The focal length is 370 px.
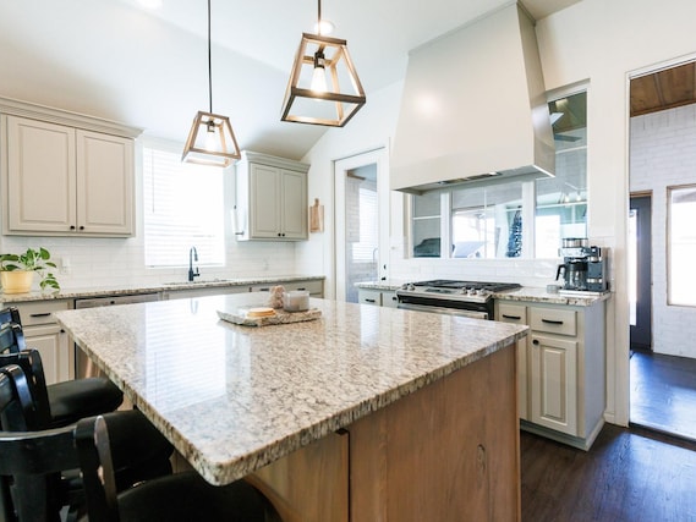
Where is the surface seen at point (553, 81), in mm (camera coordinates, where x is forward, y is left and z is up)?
(2954, -1613, 1415)

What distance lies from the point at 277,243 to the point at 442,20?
3129 mm

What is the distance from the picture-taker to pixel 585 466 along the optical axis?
2.15 metres

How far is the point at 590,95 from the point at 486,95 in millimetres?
739

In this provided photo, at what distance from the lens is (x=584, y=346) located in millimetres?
2283

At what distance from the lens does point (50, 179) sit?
9.84 feet

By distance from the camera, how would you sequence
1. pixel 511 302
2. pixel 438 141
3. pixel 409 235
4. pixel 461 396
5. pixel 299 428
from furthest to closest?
pixel 409 235 → pixel 438 141 → pixel 511 302 → pixel 461 396 → pixel 299 428

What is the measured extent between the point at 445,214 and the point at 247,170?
232 cm

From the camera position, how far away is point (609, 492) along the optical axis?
1920 mm

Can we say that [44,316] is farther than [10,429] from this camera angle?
Yes

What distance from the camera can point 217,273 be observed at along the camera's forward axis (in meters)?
4.38

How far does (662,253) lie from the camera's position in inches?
171

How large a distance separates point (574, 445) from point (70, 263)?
423 cm

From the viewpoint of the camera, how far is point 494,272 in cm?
329

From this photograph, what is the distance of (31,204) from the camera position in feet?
9.58

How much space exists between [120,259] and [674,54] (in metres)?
4.73

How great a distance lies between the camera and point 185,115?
372cm

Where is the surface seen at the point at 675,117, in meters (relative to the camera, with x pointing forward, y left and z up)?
(4.23, -3.66, 1.60)

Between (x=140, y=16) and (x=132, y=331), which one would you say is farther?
(x=140, y=16)

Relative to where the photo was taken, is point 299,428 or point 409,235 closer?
point 299,428

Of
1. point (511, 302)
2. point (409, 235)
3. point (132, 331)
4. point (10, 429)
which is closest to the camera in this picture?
point (10, 429)

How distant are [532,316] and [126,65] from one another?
3.74 m

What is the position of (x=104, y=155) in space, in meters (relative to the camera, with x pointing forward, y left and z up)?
(3.28, 2.19, 0.95)
